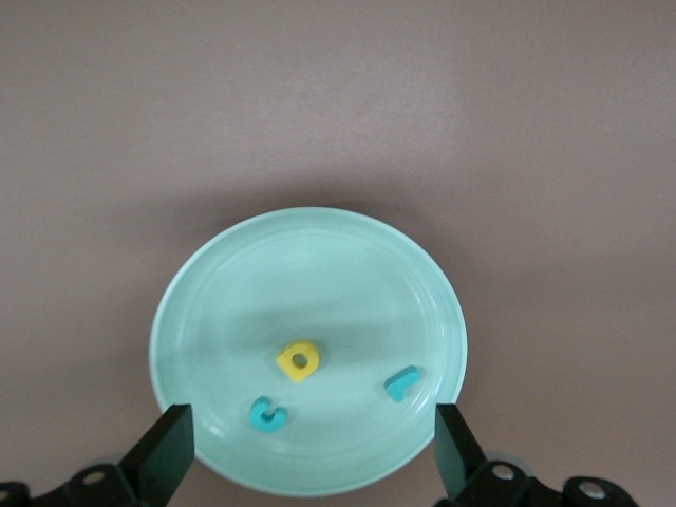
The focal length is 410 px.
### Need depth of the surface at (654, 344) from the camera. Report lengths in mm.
303

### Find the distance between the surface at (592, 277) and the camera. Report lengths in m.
0.287

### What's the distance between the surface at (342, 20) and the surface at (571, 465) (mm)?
364

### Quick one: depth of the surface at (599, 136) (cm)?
26.6

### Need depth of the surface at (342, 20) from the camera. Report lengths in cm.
23.8

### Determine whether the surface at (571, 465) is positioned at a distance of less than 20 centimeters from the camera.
nope

